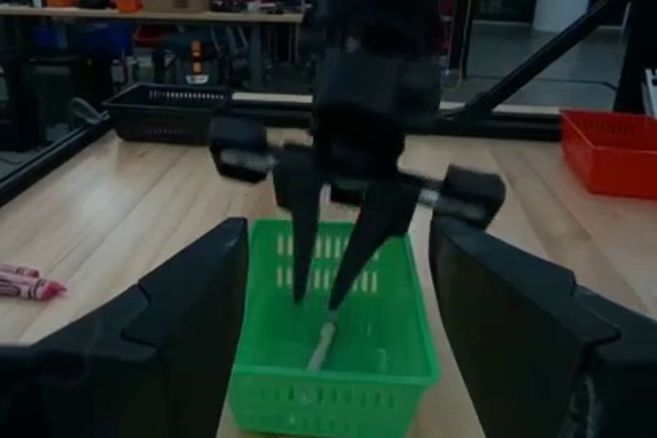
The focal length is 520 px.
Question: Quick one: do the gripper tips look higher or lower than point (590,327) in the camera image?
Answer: The gripper tips are higher in the camera image.

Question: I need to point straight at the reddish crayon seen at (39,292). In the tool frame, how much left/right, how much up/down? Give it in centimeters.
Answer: It's 20 centimeters left and 17 centimeters down.

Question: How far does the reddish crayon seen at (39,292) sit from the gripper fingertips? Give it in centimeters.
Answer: Something like 34 centimeters.

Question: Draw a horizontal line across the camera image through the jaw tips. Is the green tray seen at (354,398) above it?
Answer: No.

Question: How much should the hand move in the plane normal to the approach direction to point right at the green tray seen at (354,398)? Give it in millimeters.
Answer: Move the gripper 14 millimeters right and 139 millimeters down.

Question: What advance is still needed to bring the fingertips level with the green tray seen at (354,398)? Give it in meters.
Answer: Around 0.10 meters forward.

